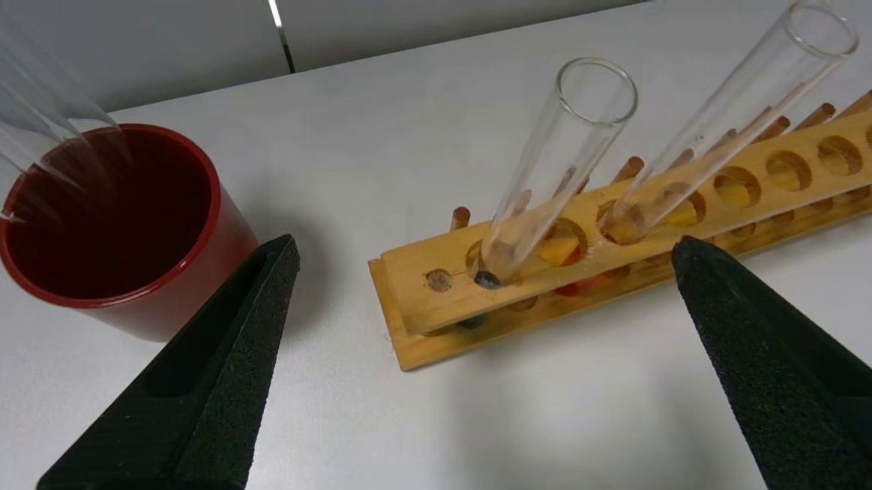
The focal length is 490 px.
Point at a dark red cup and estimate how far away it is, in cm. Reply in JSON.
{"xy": [145, 238], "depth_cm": 24.6}
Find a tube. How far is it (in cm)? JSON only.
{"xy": [808, 42], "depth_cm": 11.1}
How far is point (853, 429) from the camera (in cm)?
6.9
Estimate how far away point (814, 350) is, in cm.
8.3
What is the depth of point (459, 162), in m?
0.313
